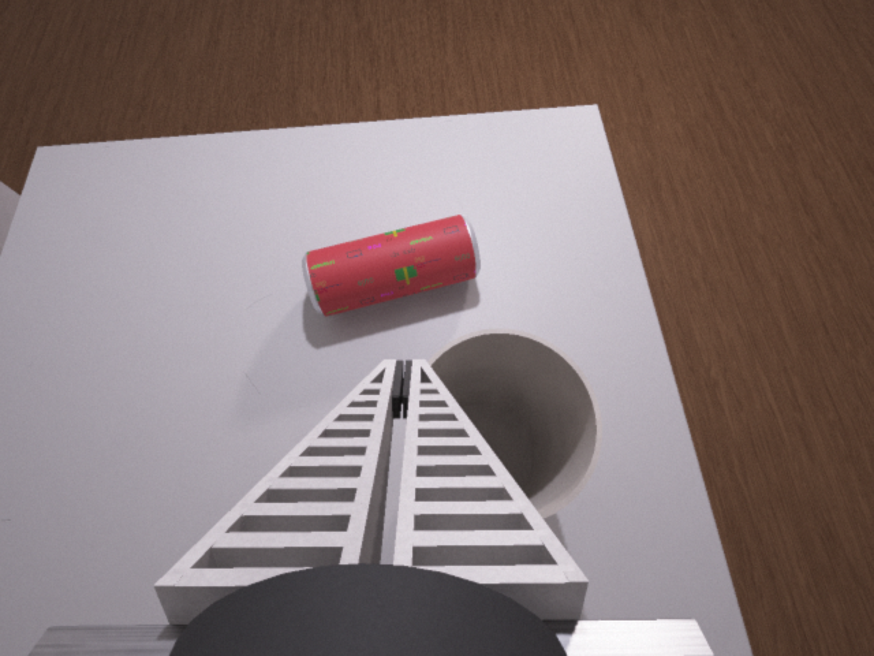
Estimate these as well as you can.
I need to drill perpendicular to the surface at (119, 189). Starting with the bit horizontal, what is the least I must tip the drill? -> 90°.
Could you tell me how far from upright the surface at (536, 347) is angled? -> 1°.
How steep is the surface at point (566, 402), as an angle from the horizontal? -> 89°.
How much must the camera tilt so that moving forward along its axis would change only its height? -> 22°.
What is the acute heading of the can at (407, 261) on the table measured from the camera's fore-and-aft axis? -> 78°.
